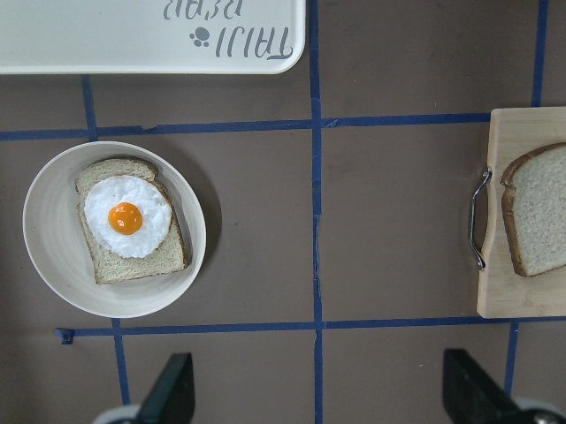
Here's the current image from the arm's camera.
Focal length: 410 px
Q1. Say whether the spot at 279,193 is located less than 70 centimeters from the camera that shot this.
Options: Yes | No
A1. Yes

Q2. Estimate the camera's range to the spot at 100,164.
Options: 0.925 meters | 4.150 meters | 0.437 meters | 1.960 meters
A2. 0.437 meters

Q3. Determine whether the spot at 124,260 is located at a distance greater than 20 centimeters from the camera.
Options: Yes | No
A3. Yes

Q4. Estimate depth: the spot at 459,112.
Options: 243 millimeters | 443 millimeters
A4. 443 millimeters

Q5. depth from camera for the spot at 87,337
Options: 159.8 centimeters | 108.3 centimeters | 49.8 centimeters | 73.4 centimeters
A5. 49.8 centimeters

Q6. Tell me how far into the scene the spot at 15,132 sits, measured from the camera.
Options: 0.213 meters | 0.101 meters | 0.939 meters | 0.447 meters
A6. 0.447 meters

